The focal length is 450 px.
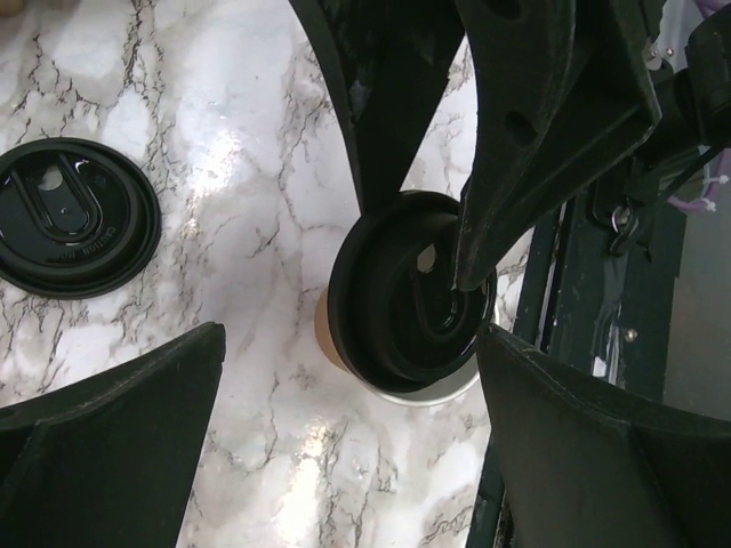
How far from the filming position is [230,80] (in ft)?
0.957

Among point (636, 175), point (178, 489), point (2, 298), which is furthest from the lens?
point (636, 175)

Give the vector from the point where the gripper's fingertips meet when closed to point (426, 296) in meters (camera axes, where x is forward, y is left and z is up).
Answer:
(0.034, -0.030, 0.012)

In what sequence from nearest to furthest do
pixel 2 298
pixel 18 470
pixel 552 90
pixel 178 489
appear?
pixel 18 470
pixel 552 90
pixel 178 489
pixel 2 298

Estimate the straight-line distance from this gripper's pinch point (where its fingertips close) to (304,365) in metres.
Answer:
0.140

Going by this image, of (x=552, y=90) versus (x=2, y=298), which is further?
(x=2, y=298)

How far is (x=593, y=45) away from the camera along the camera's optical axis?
3.54 inches

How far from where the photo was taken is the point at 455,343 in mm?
197

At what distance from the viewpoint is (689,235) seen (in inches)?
16.57

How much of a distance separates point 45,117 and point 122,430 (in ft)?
0.800

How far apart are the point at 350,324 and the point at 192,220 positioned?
5.63 inches

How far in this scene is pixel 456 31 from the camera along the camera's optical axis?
0.516 feet

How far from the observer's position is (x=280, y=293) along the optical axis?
0.282 metres

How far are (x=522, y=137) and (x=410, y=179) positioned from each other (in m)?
0.230

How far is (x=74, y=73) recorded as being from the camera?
0.260m

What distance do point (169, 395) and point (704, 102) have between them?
0.385 metres

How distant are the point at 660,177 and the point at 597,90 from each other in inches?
13.79

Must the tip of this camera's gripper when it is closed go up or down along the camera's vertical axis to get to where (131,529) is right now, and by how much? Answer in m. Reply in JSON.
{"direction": "down", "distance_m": 0.033}

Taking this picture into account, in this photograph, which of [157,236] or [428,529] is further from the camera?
[428,529]

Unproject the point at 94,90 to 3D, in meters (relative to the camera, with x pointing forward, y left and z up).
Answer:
(0.262, 0.162, 0.112)

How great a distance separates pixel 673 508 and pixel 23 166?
0.291 m

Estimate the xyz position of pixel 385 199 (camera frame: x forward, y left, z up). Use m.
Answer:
(0.182, -0.007, 0.033)

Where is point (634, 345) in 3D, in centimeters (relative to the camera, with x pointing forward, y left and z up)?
(37.6, -22.5, -5.6)

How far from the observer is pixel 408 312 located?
18.1 cm

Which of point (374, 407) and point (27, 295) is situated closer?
point (27, 295)

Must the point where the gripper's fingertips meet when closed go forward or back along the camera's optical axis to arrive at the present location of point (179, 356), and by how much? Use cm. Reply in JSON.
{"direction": "back", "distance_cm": 3.4}

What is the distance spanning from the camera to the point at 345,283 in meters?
0.178
